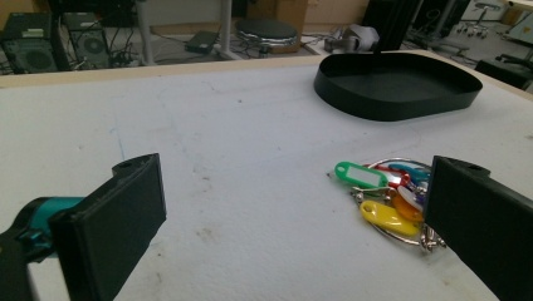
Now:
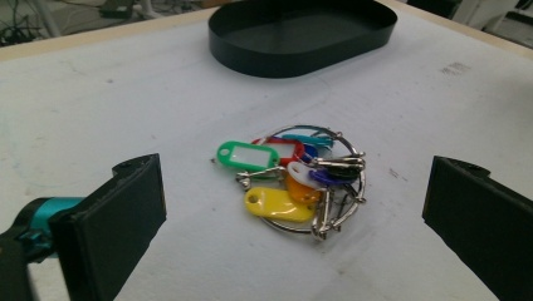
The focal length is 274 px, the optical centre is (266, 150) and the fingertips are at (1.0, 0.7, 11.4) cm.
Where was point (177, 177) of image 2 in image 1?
[302, 182]
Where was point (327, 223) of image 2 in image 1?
[434, 239]
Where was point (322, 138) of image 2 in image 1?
[424, 173]
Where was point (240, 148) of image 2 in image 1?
[354, 168]
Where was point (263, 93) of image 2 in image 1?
[362, 130]
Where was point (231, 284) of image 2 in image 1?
[354, 269]
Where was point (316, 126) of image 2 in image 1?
[417, 161]
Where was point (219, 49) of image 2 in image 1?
[325, 89]
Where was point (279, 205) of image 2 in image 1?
[389, 217]
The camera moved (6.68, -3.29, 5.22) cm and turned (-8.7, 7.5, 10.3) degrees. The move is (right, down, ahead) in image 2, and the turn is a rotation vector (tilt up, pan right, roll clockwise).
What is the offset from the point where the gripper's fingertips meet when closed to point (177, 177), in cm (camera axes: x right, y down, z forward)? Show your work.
In image 1: (302, 182)
Lens distortion: small
Without the rotation = (302, 182) rotated by (8.7, -7.5, -10.3) degrees = (267, 137)
Shift in x = 267 − 177 = 90 px
Pixels from centre = 267 − 266 = 1 px
Depth = (focal length × move right − pixels from centre × move ahead) / shift = (274 × 6.68 − 1 × 5.22) / 90 = (1830.32 − 5.22) / 90 = 1825.1 / 90 = 20.3 cm
Right of the camera = (x − centre x) × depth / focal length = (177 − 266) × 20.3 / 274 = -6.6 cm
Down from the camera = (y − centre y) × depth / focal length = (177 − 150) × 20.3 / 274 = 2.0 cm
From the fingertips = (right, down, depth) − fingertips = (-6.6, 2.0, 20.3) − (1.0, 0.7, 11.4) = (-7.6, 1.3, 8.9) cm
Between the fingers? no
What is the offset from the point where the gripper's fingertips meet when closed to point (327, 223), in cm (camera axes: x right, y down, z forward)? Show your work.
In image 1: (434, 239)
Lens distortion: small
Without the rotation = (434, 239) rotated by (8.7, -7.5, -10.3) degrees = (393, 166)
Shift in x = 393 − 327 = 66 px
Pixels from centre = 393 − 266 = 127 px
Depth = (focal length × move right − pixels from centre × move ahead) / shift = (274 × 6.68 − 127 × 5.22) / 66 = (1830.32 − 662.94) / 66 = 1167.38 / 66 = 17.7 cm
Right of the camera = (x − centre x) × depth / focal length = (327 − 266) × 17.7 / 274 = 3.9 cm
Down from the camera = (y − centre y) × depth / focal length = (223 − 150) × 17.7 / 274 = 4.7 cm
From the fingertips = (right, down, depth) − fingertips = (3.9, 4.7, 17.7) − (1.0, 0.7, 11.4) = (2.9, 4.0, 6.3) cm
Between the fingers? no
